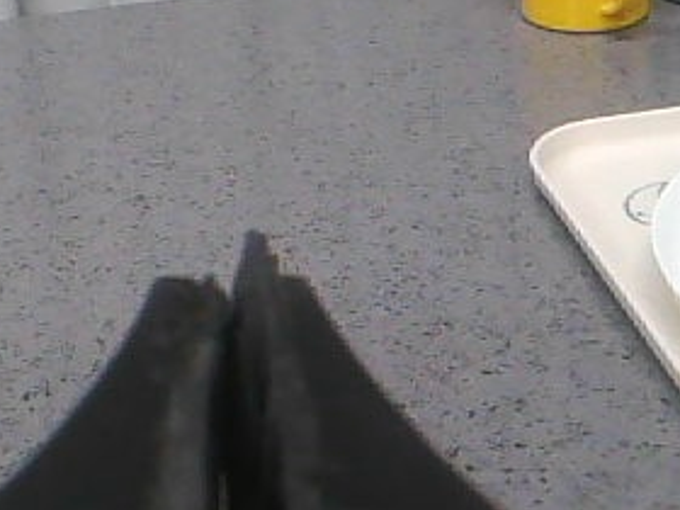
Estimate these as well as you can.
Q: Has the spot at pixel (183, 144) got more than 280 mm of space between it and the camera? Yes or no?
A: Yes
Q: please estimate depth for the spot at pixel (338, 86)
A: 600 mm
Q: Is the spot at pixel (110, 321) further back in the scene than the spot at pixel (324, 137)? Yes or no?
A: No
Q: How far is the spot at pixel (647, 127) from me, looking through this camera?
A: 520 mm
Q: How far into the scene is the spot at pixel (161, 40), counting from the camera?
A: 669 mm
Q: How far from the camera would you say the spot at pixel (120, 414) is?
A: 92 mm
